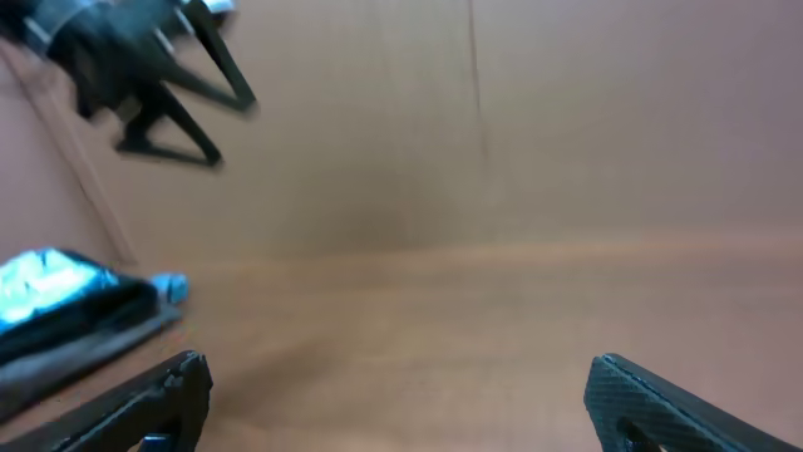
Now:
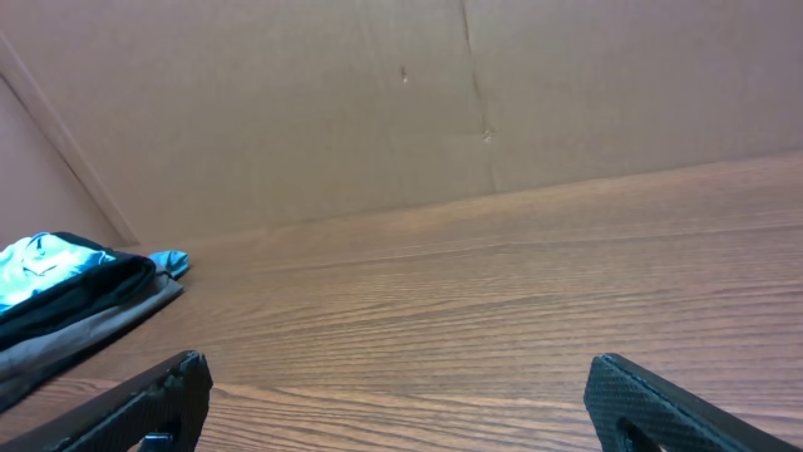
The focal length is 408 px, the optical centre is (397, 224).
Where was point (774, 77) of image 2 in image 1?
[763, 149]
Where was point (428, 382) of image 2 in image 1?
[424, 429]
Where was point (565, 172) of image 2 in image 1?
[564, 225]
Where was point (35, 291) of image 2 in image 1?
[36, 309]
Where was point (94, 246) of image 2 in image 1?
[96, 265]
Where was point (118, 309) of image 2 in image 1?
[114, 333]
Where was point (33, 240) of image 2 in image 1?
[38, 256]
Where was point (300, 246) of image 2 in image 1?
[301, 280]
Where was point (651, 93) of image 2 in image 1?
[649, 156]
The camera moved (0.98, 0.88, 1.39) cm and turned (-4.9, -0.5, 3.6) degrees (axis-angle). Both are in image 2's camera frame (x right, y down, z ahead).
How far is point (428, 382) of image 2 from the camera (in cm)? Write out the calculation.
In image 1: (424, 429)
Lens distortion: small
With the camera's turn undone = (424, 429) rotated by (4.9, 0.5, -3.6) degrees = (438, 385)
Disparity in x = 438 - 428 = 10 px
Pixels from centre = 438 - 397 = 41 px
Depth = (focal length * move right - pixels from centre * move ahead) / disparity = (408 * 0.98 - 41 * 1.39) / 10 = (399.84 - 56.99) / 10 = 342.85 / 10 = 34.3 cm
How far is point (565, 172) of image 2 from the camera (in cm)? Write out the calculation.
In image 1: (564, 225)
Lens distortion: small
With the camera's turn undone = (564, 225) rotated by (4.9, 0.5, -3.6) degrees = (568, 179)
Disparity in y = 179 - 172 = 7 px, too small to triangulate
Depth by eye: about 58.5 cm
